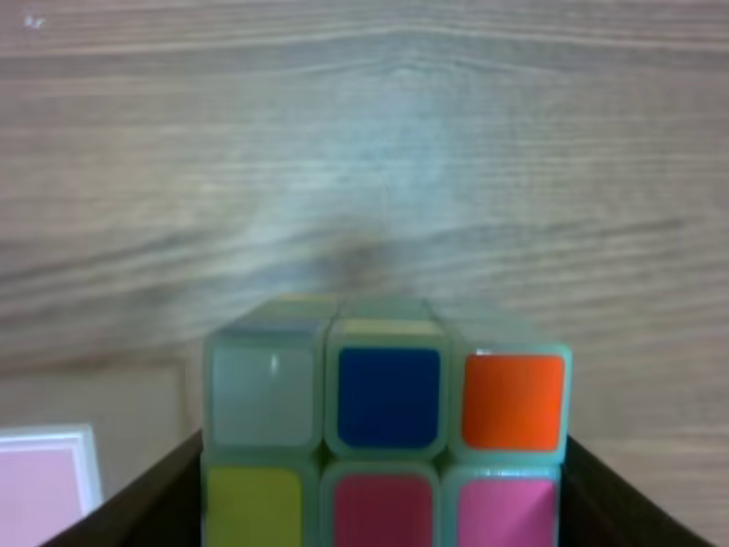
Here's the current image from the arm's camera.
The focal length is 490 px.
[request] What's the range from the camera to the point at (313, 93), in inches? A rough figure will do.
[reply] Approx. 10 inches
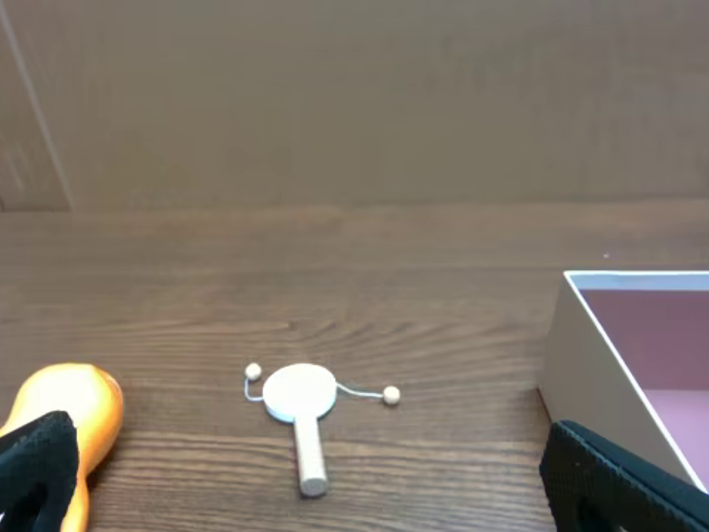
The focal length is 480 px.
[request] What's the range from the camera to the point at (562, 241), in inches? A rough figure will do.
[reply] Approx. 20 inches
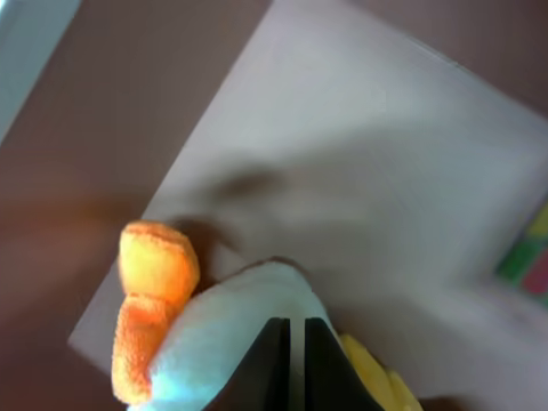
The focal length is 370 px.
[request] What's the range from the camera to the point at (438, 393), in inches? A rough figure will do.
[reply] Approx. 6 inches
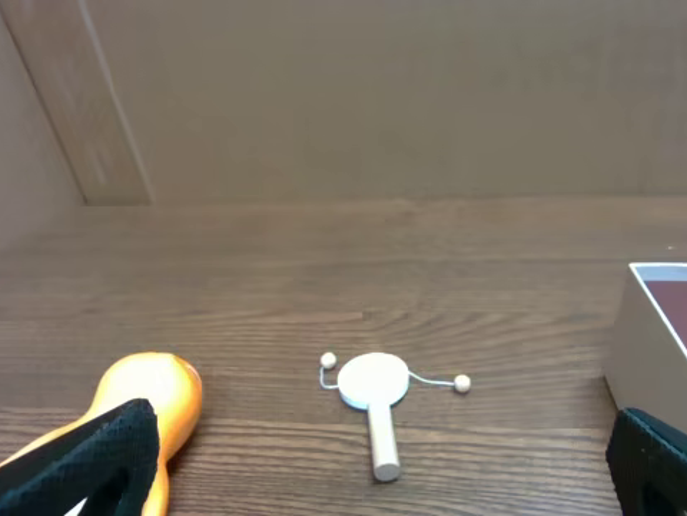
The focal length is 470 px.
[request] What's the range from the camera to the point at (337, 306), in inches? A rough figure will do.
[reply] Approx. 17 inches
